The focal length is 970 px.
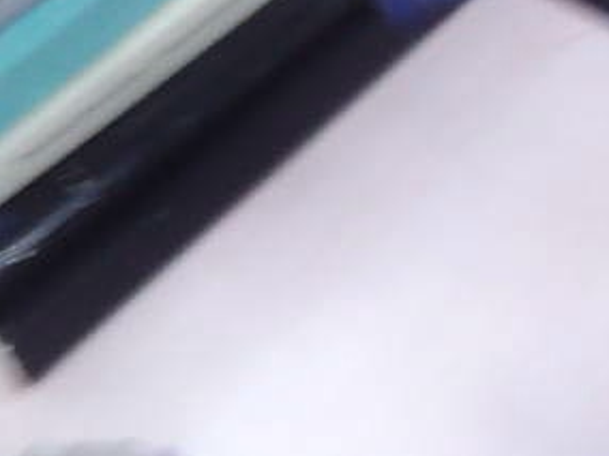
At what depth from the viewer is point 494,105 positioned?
41.5 centimetres

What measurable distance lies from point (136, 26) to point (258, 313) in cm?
11.4

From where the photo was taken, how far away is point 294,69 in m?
0.39

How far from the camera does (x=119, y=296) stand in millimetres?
360

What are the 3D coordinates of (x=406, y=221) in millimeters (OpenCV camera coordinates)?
(40, -3, 383)

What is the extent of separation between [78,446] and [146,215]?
8.6 cm

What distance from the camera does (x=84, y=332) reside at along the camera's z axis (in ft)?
1.16

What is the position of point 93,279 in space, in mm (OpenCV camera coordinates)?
(-75, 18, 344)

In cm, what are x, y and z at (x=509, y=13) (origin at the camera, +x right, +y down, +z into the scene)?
(9.2, -9.6, 44.4)

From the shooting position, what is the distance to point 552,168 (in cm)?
39.6

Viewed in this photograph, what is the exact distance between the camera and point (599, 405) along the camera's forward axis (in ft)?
1.11

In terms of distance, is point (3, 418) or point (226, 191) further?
point (226, 191)

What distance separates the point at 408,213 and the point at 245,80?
83mm

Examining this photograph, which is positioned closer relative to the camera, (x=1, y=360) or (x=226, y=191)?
(x=1, y=360)

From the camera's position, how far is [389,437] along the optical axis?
334 millimetres

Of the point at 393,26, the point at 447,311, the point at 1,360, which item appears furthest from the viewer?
the point at 393,26

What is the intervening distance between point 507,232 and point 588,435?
84mm

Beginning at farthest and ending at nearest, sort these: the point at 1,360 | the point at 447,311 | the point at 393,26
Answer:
the point at 393,26 > the point at 447,311 > the point at 1,360

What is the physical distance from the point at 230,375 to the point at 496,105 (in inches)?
6.46

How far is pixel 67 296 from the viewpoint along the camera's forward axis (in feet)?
1.11

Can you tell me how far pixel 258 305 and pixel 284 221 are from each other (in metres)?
0.04

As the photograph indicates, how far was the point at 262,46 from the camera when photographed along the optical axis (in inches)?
14.82

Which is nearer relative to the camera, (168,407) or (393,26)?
(168,407)
